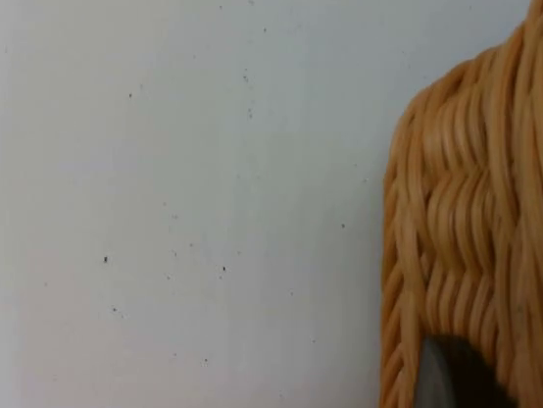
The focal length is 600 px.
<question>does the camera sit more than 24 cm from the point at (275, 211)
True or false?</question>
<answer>false</answer>
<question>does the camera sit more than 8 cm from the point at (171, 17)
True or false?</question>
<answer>true</answer>
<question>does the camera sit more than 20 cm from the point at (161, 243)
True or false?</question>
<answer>false</answer>
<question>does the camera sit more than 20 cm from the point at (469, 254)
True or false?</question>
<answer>false</answer>
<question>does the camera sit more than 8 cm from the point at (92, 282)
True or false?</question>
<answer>true</answer>
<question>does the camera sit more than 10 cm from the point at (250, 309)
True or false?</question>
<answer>true</answer>
